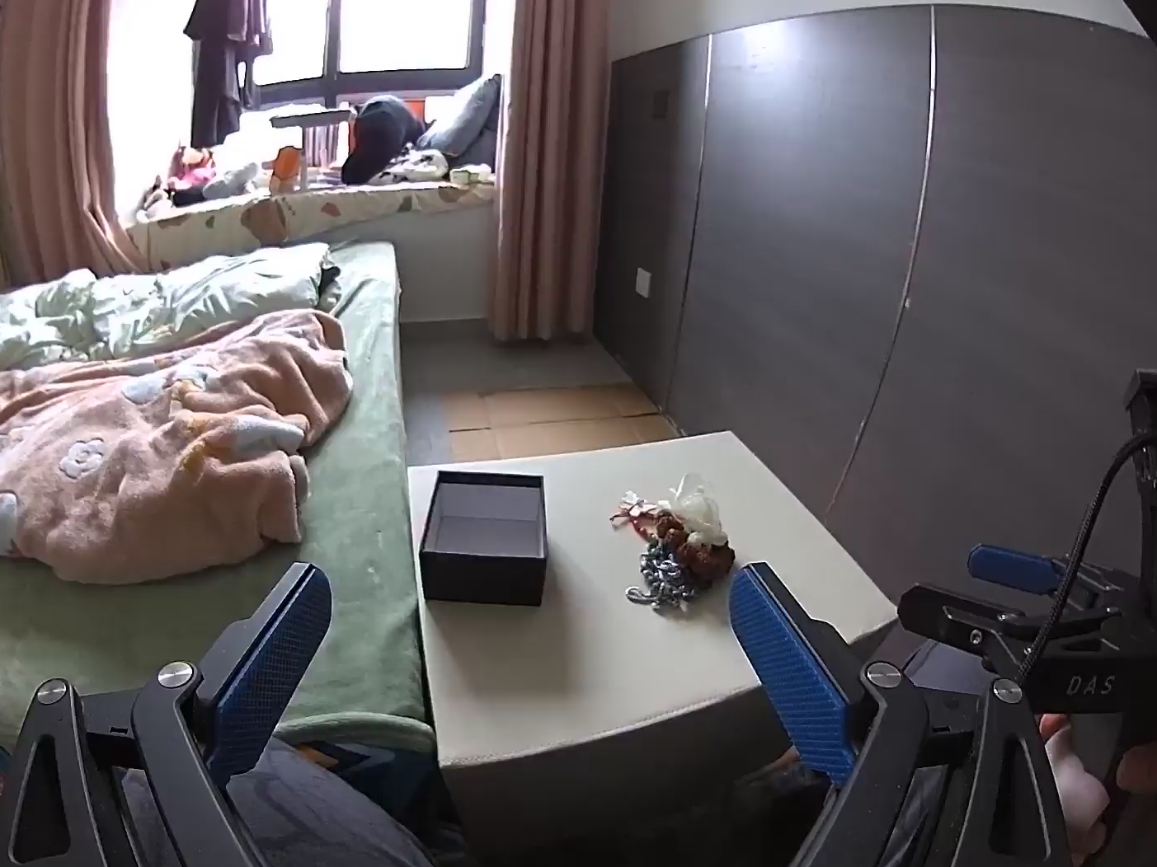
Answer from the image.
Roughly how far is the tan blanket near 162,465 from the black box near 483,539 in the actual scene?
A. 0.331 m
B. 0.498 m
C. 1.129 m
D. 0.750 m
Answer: A. 0.331 m
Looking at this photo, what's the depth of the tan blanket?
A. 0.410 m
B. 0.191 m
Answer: A. 0.410 m
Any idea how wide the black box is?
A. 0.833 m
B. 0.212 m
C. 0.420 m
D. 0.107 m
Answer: D. 0.107 m
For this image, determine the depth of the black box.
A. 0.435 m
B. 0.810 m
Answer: A. 0.435 m
